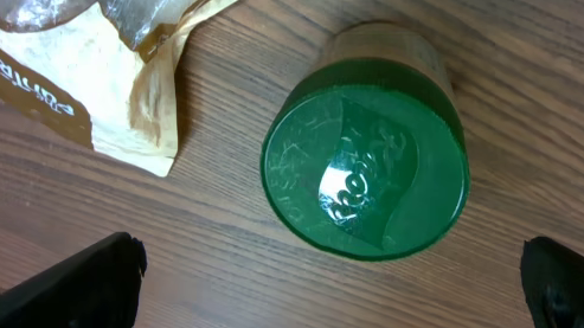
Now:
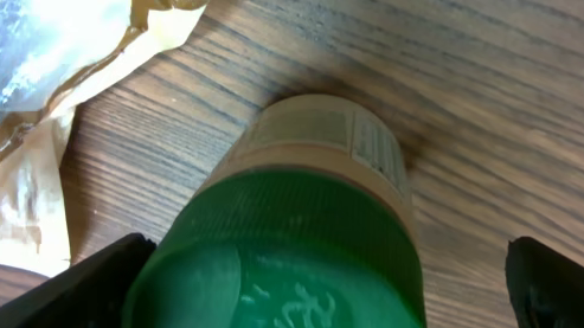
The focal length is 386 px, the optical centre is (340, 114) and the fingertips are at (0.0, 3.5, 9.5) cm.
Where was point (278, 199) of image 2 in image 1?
[369, 70]
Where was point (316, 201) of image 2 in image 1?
[397, 73]
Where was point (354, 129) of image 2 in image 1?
[414, 44]
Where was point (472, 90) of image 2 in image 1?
[510, 22]
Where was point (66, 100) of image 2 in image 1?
[189, 20]
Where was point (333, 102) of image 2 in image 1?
[395, 29]
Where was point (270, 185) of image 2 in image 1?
[363, 64]
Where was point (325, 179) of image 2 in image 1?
[398, 64]
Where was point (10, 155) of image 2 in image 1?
[151, 60]
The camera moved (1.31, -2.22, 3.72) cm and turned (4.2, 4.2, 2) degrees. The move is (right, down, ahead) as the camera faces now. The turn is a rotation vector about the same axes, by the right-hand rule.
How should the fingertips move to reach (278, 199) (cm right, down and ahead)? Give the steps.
Same point in image 1: (369, 70)
Lens distortion: small
With the camera's turn undone = (369, 70) rotated by (-4.2, -4.2, -2) degrees = (340, 98)
Parallax in y = 98 - 199 = -101 px
Pixels from centre = 98 - 114 = -16 px
Depth = (focal length · move down - pixels from centre · move ahead) / parallax = (386 · (-2.22) - (-16) · 3.72) / (-101) = (-856.92 - (-59.52)) / (-101) = -797.4 / (-101) = 7.9 cm
Right of the camera = (x - centre x) · depth / focal length = (278 - 340) · 7.9 / 386 = -1.3 cm
Down from the camera = (y - centre y) · depth / focal length = (199 - 114) · 7.9 / 386 = 1.7 cm
Offset = (right, down, depth) - fingertips = (-1.3, 1.7, 7.9) - (0.0, 3.5, 9.5) = (-1.3, -1.8, -1.6) cm
Between the fingers? no
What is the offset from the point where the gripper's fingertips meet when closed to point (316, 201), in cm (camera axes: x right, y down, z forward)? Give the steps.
Same point in image 1: (397, 73)
Lens distortion: small
With the camera's turn undone = (397, 73) rotated by (-4.2, -4.2, -2) degrees = (367, 100)
Parallax in y = 100 - 201 = -101 px
Pixels from centre = 100 - 114 = -14 px
Depth = (focal length · move down - pixels from centre · move ahead) / parallax = (386 · (-2.22) - (-14) · 3.72) / (-101) = (-856.92 - (-52.08)) / (-101) = -804.84 / (-101) = 8.0 cm
Right of the camera = (x - centre x) · depth / focal length = (316 - 340) · 8.0 / 386 = -0.5 cm
Down from the camera = (y - centre y) · depth / focal length = (201 - 114) · 8.0 / 386 = 1.8 cm
Offset = (right, down, depth) - fingertips = (-0.5, 1.8, 8.0) - (0.0, 3.5, 9.5) = (-0.5, -1.7, -1.5) cm
Between the fingers? no
